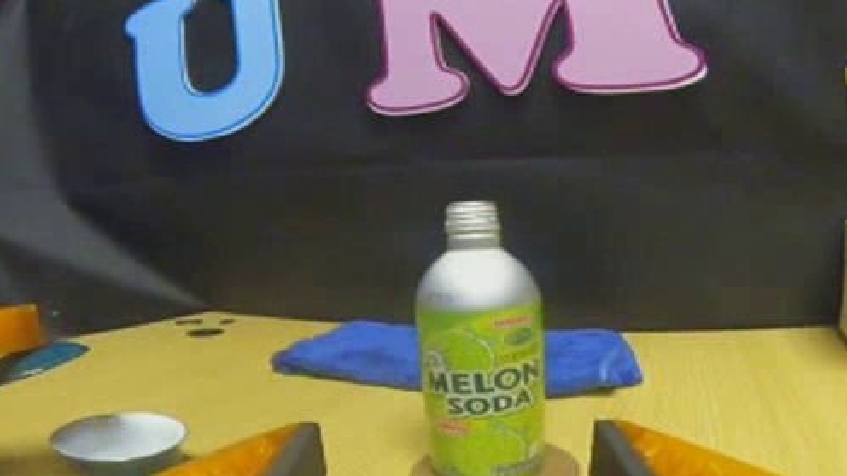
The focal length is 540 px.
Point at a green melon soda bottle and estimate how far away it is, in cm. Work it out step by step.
Position in the image: (484, 377)
Edges: (420, 347), (541, 343)
Size in pixels = sqrt((541 - 420)**2 + (347 - 343)**2) = 121 px
Actual size ~ 6.3 cm
Distance from the camera = focal length * actual size / size in pixels = 540 * 6.3 / 121 = 28.1 cm
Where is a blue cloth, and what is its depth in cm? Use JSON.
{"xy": [361, 352], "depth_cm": 56.0}
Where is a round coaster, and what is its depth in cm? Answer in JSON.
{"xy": [559, 468], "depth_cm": 31.3}
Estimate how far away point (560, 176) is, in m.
0.591
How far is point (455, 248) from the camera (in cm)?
28.3
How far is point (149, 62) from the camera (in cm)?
68.4
